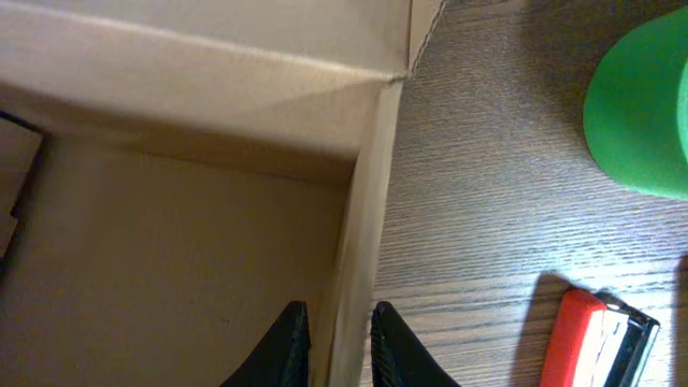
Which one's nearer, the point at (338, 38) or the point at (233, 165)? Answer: The point at (338, 38)
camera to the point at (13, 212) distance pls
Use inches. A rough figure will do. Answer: ~7in
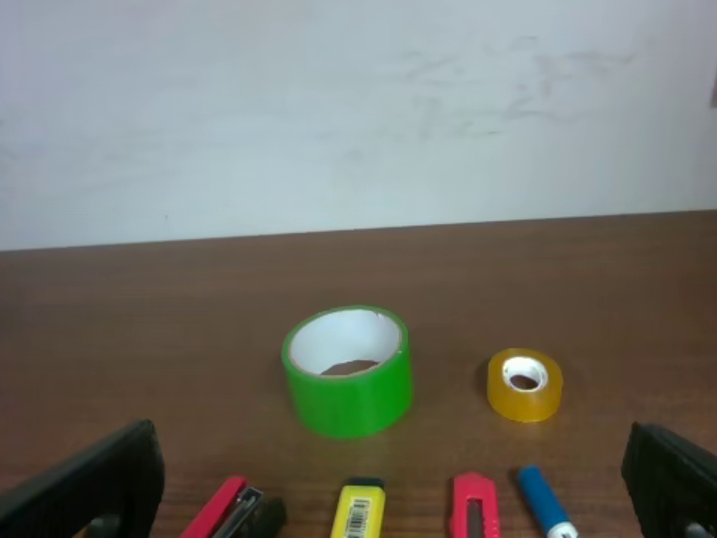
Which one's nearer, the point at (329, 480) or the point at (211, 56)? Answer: The point at (329, 480)
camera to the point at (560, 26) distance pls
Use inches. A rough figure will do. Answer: ~20in
